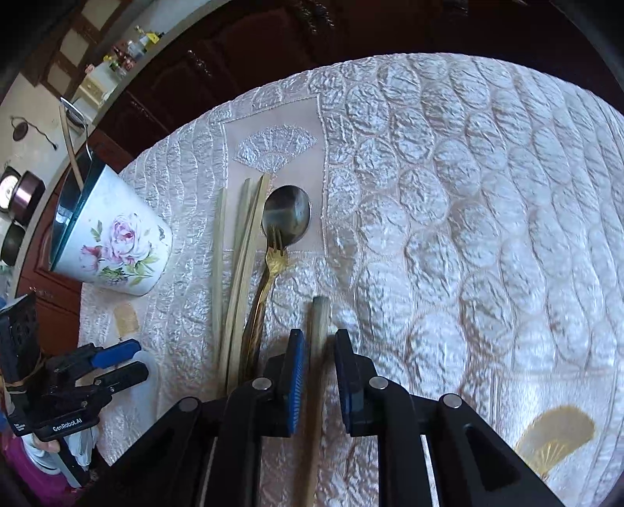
The direct distance between the wooden stick seen at (321, 312) and the floral cup seen at (113, 242) works out to 7.3 inches.
The distance from the camera to the wooden stick seen at (321, 312) is 5.1 inches.
The metal spoon seen at (287, 213) sits 6.0 inches from the camera.
Looking through the camera, the floral cup seen at (113, 242) is about 6.0 inches away.
The gold fork seen at (269, 273) is at a depth of 6.1 inches.
The distance from the camera to the spot at (181, 226) is 8.6 inches.
The spot at (116, 230) lies at roughly 6.0 inches from the camera.
